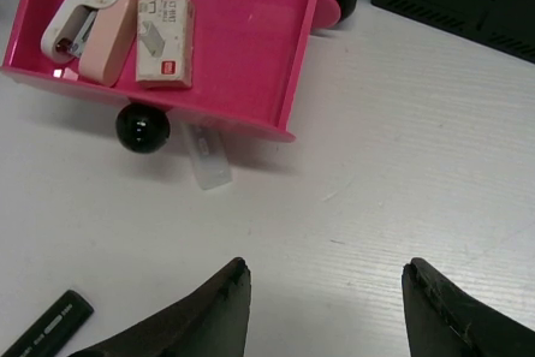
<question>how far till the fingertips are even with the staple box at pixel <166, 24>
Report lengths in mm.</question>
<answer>181 mm</answer>
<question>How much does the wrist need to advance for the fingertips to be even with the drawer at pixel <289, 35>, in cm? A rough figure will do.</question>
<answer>18 cm</answer>
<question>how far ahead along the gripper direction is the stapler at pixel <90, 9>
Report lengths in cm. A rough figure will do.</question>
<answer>19 cm</answer>
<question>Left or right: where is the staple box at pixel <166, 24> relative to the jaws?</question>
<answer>left</answer>
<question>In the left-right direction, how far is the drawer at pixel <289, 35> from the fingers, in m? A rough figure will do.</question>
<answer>left: 0.02 m</answer>
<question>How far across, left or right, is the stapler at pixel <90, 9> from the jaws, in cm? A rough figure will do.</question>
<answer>left: 14 cm</answer>
